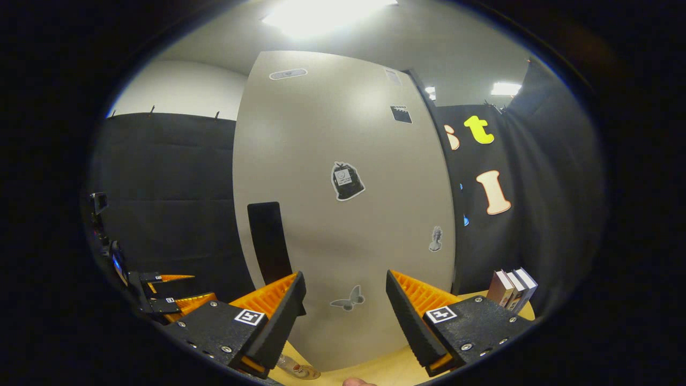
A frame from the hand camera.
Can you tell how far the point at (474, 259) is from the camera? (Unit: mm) 649
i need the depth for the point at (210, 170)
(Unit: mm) 574
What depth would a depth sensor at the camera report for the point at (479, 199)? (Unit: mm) 734
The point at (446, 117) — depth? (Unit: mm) 1041
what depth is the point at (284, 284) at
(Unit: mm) 118
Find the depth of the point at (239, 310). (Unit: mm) 62
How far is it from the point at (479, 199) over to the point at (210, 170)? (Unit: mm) 1364
